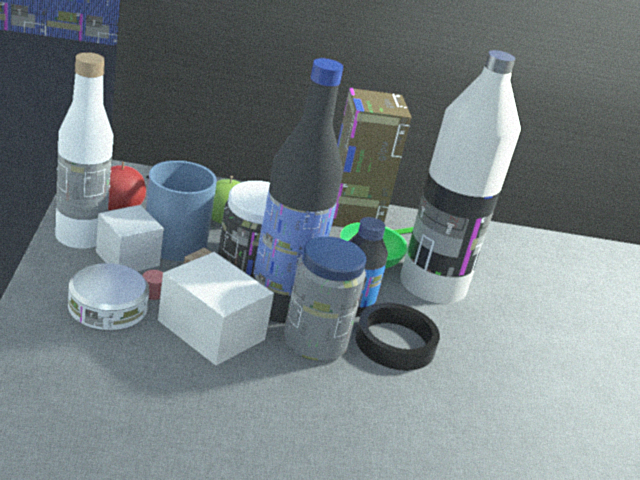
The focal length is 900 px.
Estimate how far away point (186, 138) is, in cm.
164.2
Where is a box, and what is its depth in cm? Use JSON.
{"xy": [369, 154], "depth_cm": 118.5}
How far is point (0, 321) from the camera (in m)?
0.947
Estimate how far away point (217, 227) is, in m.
1.183
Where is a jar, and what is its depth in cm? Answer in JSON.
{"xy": [324, 298], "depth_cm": 93.6}
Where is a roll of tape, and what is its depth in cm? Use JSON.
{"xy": [393, 353], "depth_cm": 98.8}
